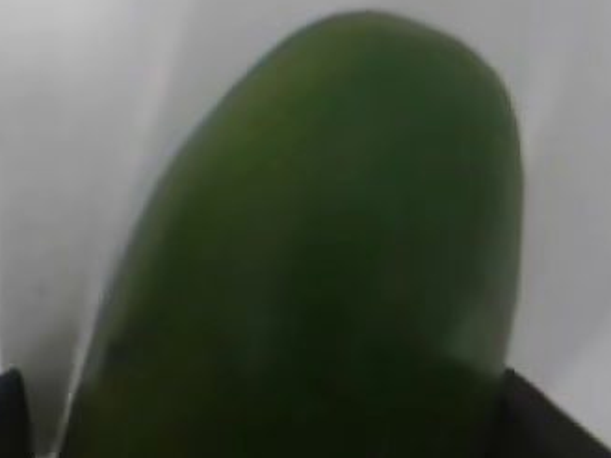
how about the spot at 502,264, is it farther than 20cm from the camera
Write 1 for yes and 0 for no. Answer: 0
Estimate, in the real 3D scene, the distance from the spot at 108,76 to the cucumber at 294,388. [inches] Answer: It comes to 1.7in.
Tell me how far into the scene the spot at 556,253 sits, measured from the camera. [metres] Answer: 0.119m from the camera.
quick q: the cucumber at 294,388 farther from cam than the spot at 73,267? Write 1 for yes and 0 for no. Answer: 0
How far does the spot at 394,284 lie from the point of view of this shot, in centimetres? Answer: Roughly 9.8cm.
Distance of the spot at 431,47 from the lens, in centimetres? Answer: I'd estimate 10.6cm.
